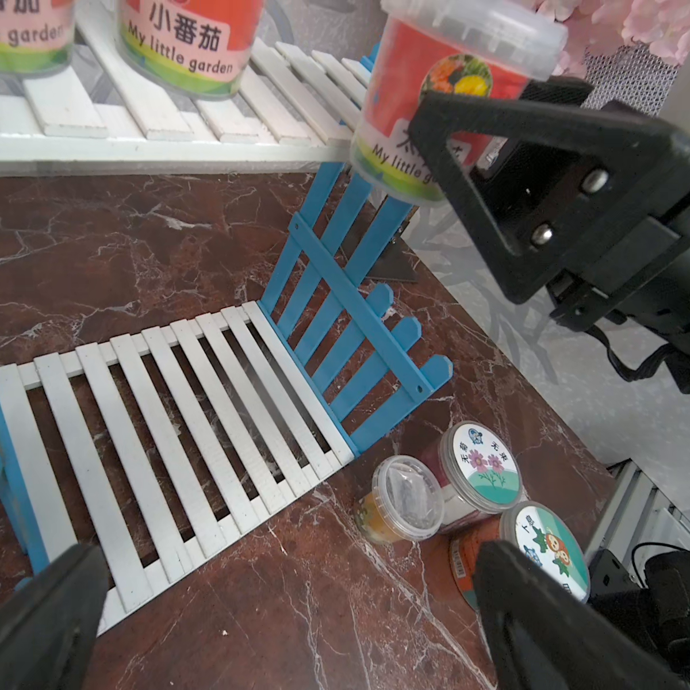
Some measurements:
How far to go forward till I'm level with the jar located at (470, 461)? 22.2 centimeters.
Relative to the gripper, how far over to the left or right is the jar located at (470, 461)? 17.5 centimeters right.
